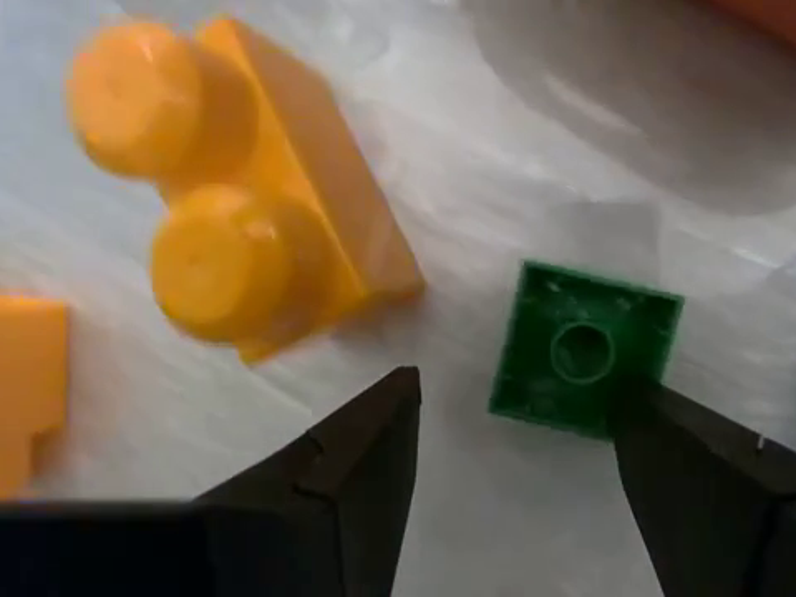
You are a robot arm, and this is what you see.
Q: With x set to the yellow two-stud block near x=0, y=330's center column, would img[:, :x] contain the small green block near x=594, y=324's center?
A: no
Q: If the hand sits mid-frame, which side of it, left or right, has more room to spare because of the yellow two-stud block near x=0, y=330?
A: right
